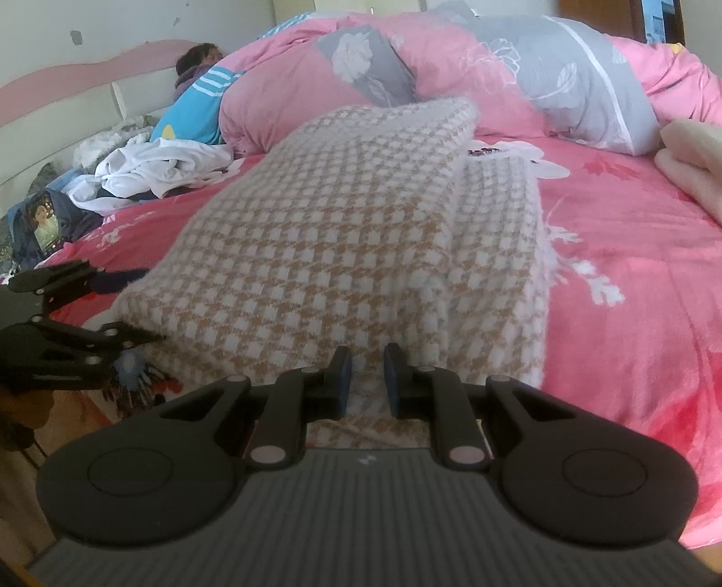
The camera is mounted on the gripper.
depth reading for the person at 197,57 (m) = 1.182
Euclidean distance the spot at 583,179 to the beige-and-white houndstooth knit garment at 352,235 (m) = 0.406
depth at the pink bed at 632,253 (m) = 0.222
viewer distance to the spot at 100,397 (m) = 0.169
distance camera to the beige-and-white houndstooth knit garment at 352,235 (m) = 0.159
